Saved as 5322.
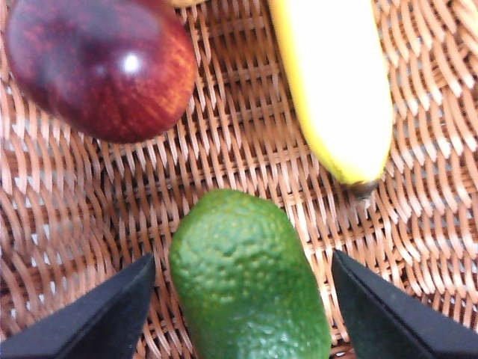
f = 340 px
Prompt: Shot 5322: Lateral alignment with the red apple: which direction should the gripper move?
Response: Left

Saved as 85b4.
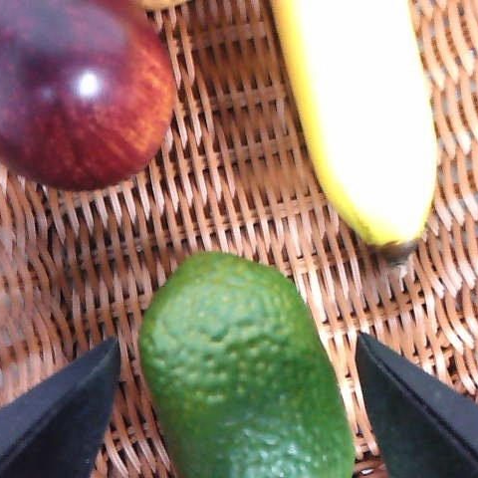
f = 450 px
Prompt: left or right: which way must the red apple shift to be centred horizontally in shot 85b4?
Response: Right

